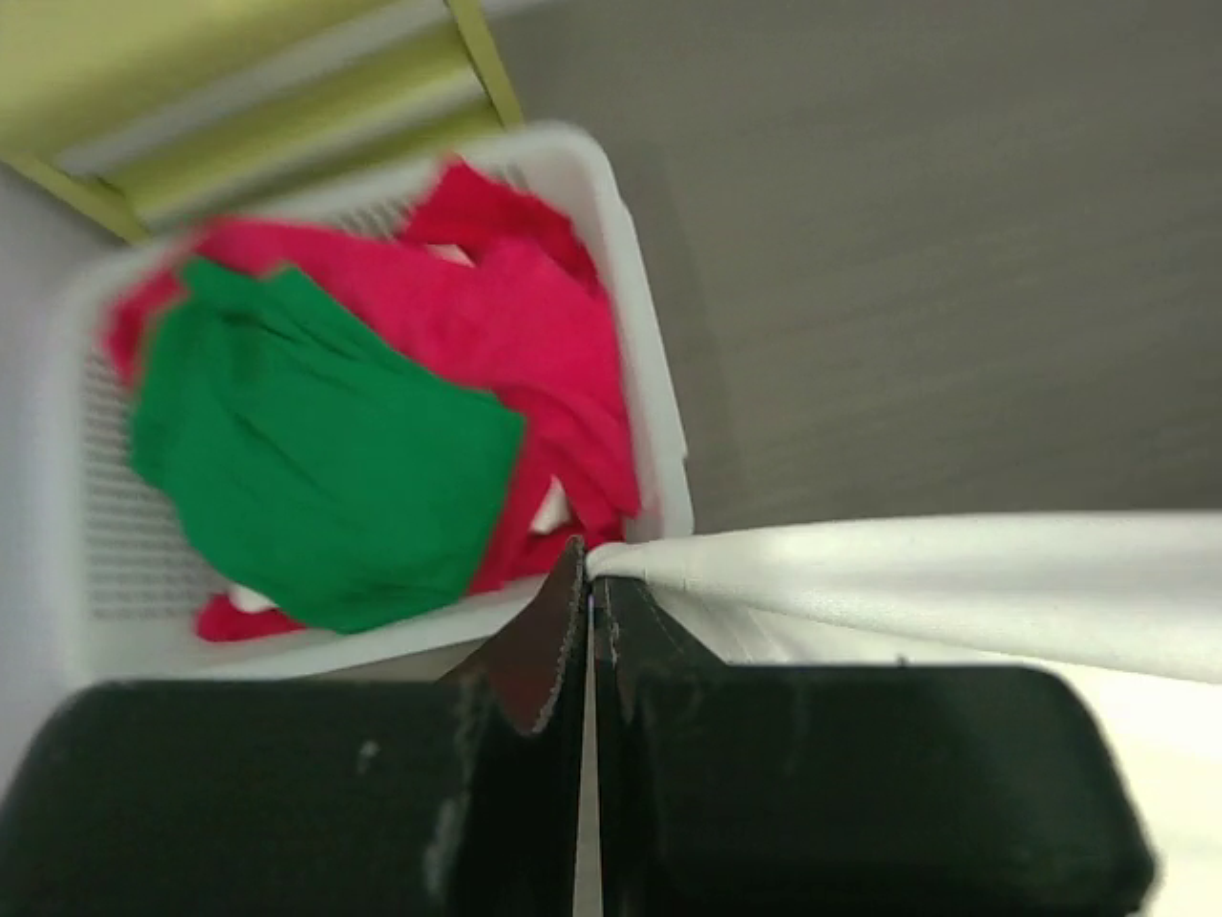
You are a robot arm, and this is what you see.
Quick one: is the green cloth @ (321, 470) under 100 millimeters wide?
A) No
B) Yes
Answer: A)
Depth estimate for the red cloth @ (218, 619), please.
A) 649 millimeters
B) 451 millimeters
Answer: B)
